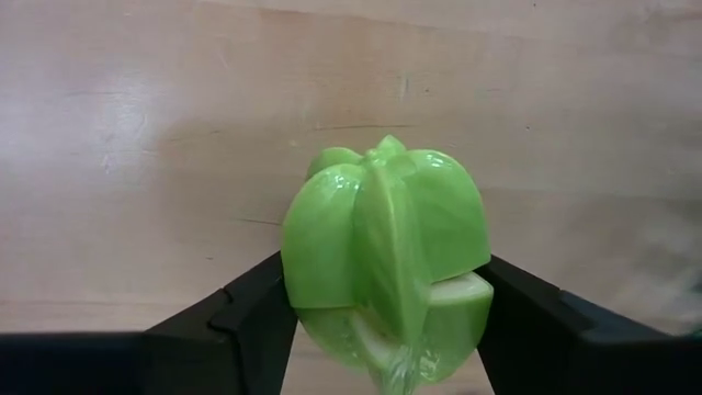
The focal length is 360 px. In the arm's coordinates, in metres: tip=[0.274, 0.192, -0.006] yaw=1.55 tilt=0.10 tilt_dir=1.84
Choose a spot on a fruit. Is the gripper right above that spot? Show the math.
Fruit: pixel (383, 269)
Where the gripper would land: (386, 263)
Gap right in the picture ≈ -0.006 m
Gap up in the picture ≈ 0.015 m
Picture right, in the arm's axes = (cos(yaw), sin(yaw)) = (cos(1.55), sin(1.55)) = (0.021, 1.000)
Picture up, in the arm's axes = (-sin(yaw), cos(yaw)) = (-1.000, 0.021)
Move = gap right × picture right + gap up × picture up = -0.006 × (0.021, 1.000) + 0.015 × (-1.000, 0.021) = (-0.015, -0.006) m
Target = tip + move = (0.274, 0.192) + (-0.015, -0.006) = (0.259, 0.186) m
Length of the move = √((-0.015)² + (-0.006)²) = 0.016 m
Lined up (within 0.02 m)? 0.016 < 0.02, so yes
